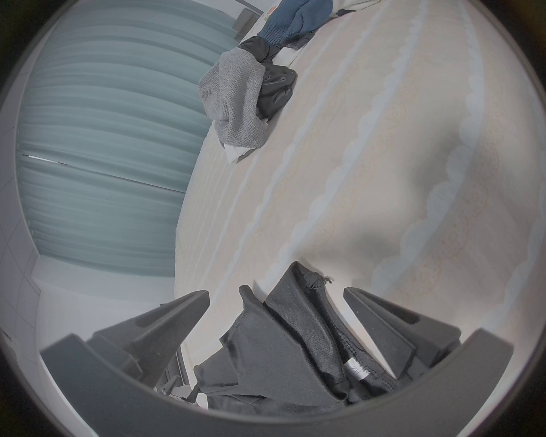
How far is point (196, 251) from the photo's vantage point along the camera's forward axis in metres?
0.461

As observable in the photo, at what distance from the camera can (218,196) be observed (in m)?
0.353

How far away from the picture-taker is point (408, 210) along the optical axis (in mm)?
73

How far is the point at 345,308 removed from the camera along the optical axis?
0.093 metres

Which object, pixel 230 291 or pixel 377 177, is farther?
pixel 230 291

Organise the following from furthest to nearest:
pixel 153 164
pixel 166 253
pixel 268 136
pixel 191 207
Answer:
pixel 166 253 > pixel 153 164 > pixel 191 207 > pixel 268 136

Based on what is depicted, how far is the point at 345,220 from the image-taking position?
0.353 feet

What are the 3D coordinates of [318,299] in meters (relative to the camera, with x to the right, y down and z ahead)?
(0.037, 0.064, 0.107)

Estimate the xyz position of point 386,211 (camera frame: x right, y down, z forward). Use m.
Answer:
(0.077, -0.005, 0.084)

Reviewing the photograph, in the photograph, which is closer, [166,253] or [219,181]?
[219,181]

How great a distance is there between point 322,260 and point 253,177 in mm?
167

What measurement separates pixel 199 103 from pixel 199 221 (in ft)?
3.740

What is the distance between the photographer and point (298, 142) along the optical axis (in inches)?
6.39

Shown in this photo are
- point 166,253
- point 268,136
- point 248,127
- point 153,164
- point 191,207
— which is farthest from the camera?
point 166,253

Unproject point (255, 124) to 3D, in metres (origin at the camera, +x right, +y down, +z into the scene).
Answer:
(-0.024, -0.132, 0.185)

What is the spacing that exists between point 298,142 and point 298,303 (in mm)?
170

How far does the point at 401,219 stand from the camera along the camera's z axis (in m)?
0.076

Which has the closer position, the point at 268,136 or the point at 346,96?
the point at 346,96

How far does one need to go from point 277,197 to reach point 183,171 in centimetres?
146.1

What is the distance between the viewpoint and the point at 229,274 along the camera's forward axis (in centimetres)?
24.1

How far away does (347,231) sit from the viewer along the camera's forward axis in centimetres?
10.5

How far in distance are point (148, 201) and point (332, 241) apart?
1.780 m

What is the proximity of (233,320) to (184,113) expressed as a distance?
4.801 feet
